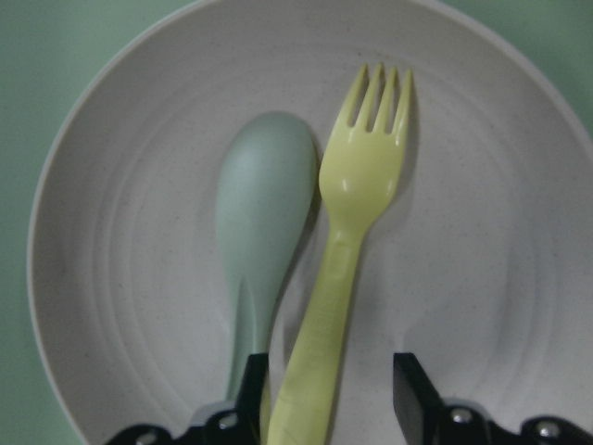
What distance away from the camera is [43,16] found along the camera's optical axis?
0.598 ft

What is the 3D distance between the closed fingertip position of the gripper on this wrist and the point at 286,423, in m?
0.023

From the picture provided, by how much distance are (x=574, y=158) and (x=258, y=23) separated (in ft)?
0.345

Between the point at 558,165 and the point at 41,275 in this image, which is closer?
the point at 558,165

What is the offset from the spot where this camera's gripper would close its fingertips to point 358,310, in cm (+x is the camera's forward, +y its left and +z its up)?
(0.0, -1.0, 2.6)

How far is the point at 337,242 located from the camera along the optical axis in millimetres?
154

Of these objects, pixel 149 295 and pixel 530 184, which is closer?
pixel 530 184

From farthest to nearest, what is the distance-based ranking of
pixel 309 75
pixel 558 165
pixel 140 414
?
pixel 140 414
pixel 309 75
pixel 558 165

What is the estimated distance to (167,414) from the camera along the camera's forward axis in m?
0.173

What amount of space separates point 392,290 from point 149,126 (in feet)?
0.353

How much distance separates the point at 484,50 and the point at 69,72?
162mm

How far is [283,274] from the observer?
0.162m

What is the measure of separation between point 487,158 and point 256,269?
0.291 ft

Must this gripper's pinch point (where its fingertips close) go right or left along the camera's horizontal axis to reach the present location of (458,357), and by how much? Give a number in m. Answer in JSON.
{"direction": "right", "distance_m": 0.045}

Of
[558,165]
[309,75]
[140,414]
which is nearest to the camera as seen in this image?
[558,165]

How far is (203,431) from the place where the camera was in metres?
0.108

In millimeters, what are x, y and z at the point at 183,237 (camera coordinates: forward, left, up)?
(170, 45, -5)

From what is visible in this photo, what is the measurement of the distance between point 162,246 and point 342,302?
0.074 metres

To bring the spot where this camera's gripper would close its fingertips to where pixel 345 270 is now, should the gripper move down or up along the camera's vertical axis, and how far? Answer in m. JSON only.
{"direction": "up", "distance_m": 0.041}

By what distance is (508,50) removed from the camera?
122mm

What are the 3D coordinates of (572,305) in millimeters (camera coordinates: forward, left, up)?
(136, -87, -26)

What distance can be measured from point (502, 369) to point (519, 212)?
0.055m

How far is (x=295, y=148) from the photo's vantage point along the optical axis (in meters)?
0.155

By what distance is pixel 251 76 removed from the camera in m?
0.152

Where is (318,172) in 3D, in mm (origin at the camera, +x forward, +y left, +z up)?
(159, -8, 19)

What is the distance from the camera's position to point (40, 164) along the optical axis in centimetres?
18.9
